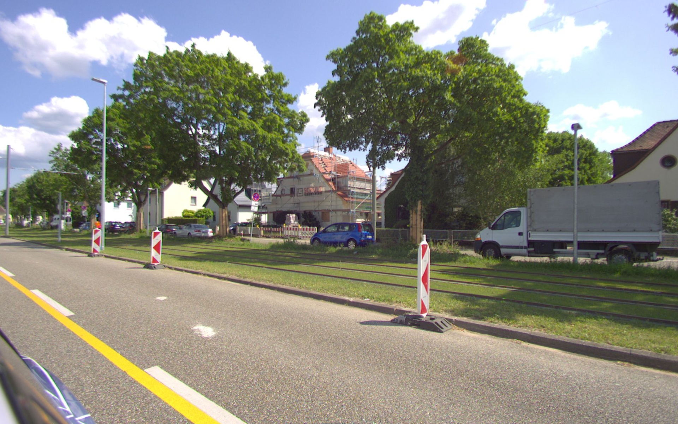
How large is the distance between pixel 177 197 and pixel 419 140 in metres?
55.8

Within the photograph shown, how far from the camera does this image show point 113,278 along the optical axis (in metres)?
9.11

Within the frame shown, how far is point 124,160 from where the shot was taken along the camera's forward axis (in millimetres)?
36569

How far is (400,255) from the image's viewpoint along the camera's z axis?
14.9 metres

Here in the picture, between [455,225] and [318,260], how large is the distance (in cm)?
1544

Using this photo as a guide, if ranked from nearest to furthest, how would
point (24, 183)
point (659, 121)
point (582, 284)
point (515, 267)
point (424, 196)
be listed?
point (582, 284), point (515, 267), point (424, 196), point (659, 121), point (24, 183)

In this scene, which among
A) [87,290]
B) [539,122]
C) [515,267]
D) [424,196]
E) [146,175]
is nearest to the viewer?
[87,290]

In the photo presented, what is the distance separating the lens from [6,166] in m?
40.1

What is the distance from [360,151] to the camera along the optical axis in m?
19.5

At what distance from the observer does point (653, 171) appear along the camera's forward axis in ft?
69.9

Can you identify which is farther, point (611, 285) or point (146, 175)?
point (146, 175)

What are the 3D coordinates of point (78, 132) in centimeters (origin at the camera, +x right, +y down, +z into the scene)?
(-2541, -756, 3510)

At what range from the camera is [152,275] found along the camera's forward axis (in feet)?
32.1

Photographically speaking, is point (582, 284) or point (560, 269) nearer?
point (582, 284)

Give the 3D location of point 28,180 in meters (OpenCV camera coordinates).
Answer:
(-56.55, -5.51, 65.34)

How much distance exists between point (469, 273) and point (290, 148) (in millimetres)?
18268

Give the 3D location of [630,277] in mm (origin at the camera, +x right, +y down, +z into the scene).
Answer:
(7972, 1744, 9477)

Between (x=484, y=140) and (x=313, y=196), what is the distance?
2490 centimetres

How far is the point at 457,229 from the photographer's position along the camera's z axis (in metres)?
25.6

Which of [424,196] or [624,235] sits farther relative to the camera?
[424,196]

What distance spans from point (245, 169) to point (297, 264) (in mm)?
18808

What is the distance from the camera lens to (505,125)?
44.1 feet

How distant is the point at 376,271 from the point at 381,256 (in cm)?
450
